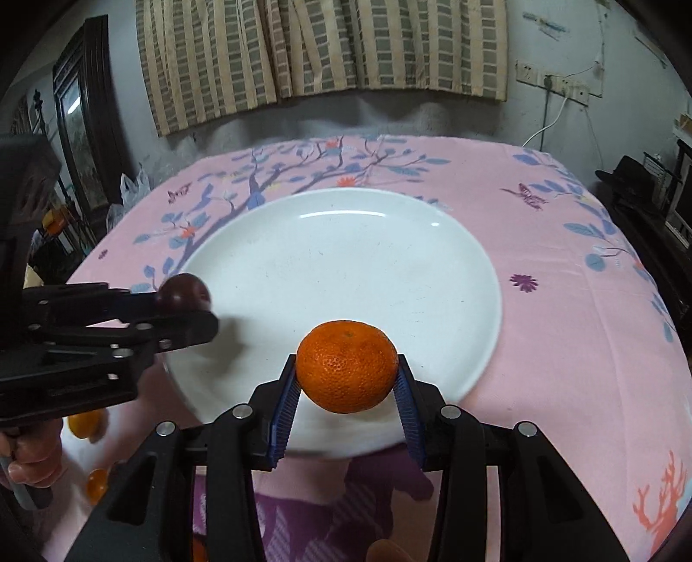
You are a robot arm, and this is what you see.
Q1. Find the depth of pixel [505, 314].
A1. Somewhere near 17.7 cm.

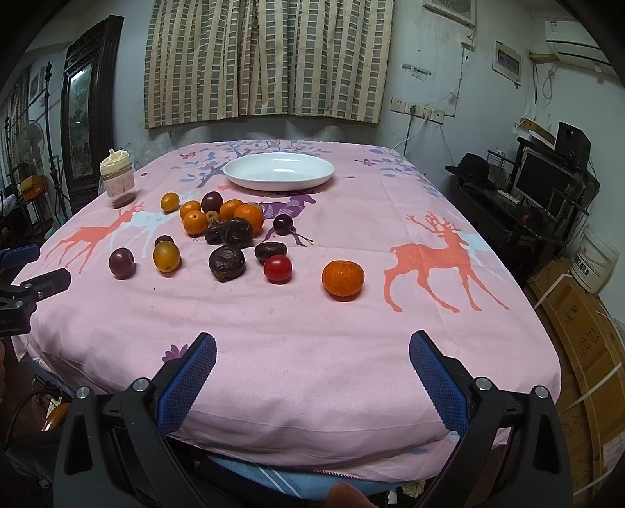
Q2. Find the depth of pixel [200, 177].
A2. Somewhere near 52.9 cm.

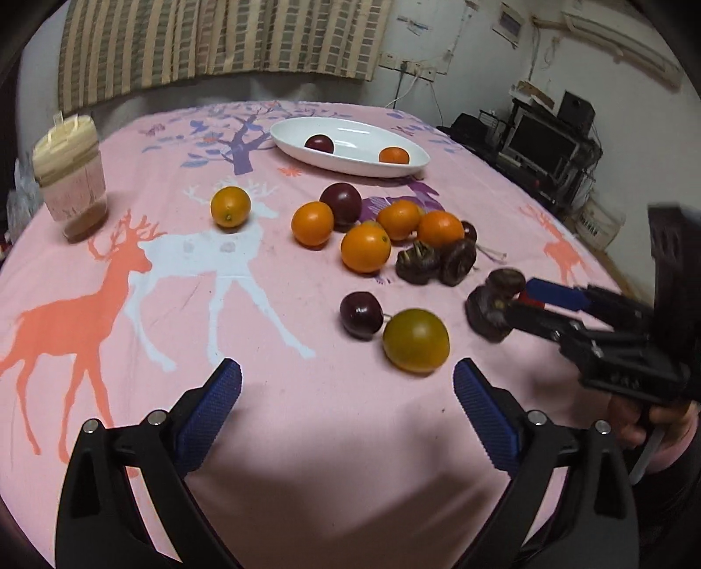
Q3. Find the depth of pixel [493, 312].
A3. Somewhere near 17.9 cm.

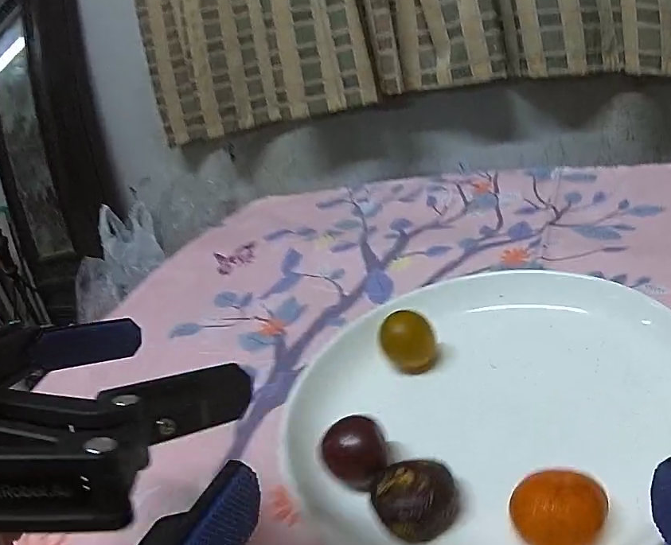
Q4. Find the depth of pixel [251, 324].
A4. Somewhere near 46.4 cm.

